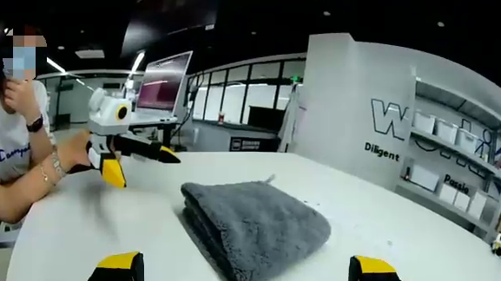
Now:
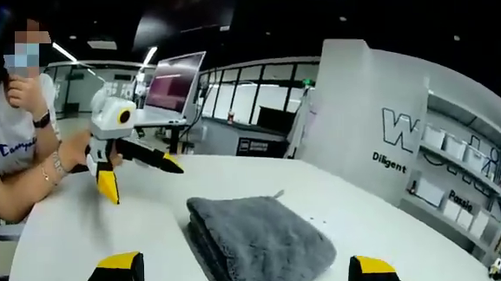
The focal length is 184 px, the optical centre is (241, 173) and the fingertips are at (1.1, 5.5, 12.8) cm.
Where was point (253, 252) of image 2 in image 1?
[247, 227]
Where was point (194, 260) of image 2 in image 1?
[190, 242]
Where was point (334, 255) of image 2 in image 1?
[329, 230]
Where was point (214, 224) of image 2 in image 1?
[206, 202]
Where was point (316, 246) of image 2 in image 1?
[309, 220]
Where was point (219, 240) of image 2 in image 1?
[212, 216]
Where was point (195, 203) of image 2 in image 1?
[188, 187]
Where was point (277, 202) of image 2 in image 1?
[269, 186]
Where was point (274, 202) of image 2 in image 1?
[266, 186]
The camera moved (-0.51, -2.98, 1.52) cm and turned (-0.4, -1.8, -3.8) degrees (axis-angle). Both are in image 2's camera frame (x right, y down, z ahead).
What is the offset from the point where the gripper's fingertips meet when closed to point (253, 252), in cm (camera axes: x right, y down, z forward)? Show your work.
In image 1: (247, 227)
Lens distortion: too large to triangulate
Estimated depth ≈ 20.3 cm
Right of the camera ≈ 1.4 cm
Down from the camera ≈ 9.3 cm
Offset = (right, down, depth) - fingertips = (1.4, 9.3, 20.3) - (1.1, 5.5, 12.8) = (0.3, 3.8, 7.5) cm
Between the fingers? no
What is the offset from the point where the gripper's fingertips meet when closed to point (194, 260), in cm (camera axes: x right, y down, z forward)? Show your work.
In image 1: (190, 242)
Lens distortion: too large to triangulate
Estimated depth ≈ 22.3 cm
Right of the camera ≈ -6.5 cm
Down from the camera ≈ 11.7 cm
Offset = (right, down, depth) - fingertips = (-6.5, 11.7, 22.3) - (1.1, 5.5, 12.8) = (-7.6, 6.2, 9.5) cm
Between the fingers? no
